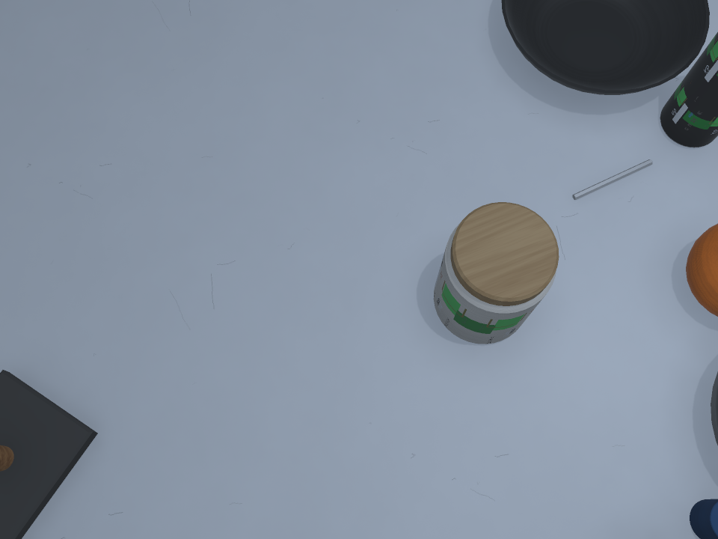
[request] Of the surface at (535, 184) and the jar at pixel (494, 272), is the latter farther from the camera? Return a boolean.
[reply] false
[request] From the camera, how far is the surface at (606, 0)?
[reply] 68.8 centimeters
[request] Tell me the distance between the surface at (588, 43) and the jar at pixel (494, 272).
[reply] 31.6 centimeters
